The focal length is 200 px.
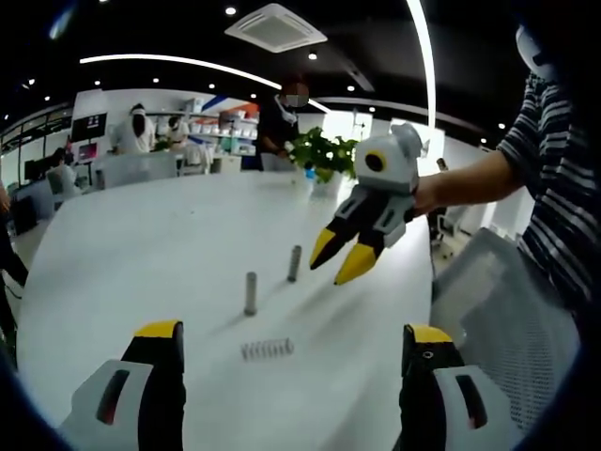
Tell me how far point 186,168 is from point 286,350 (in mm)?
2865

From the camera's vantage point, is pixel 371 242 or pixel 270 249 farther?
pixel 270 249

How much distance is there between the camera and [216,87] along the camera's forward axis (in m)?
3.784

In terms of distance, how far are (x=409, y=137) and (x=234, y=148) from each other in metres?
4.325

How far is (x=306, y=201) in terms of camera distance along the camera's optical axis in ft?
2.565

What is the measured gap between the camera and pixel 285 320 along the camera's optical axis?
0.739 feet

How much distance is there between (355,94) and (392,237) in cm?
524.2

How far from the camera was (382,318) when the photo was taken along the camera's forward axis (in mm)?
246

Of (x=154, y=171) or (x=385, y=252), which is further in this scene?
(x=154, y=171)

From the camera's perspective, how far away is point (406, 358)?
0.073 meters

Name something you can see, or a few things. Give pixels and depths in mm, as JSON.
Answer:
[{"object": "bare pin", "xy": [250, 294], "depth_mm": 211}, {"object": "loose spring", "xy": [268, 348], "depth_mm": 184}]

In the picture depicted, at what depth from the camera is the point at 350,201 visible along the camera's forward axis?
0.244 m

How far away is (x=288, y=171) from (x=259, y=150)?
29.3 cm

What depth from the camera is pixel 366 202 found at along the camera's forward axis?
23.4cm

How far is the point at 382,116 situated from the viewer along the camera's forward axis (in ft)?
13.623

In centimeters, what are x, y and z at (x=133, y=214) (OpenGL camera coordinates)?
(-46.0, 5.2, -42.2)

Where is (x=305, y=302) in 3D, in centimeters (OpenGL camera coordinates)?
(1.3, -9.5, -26.2)

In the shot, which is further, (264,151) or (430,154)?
(430,154)
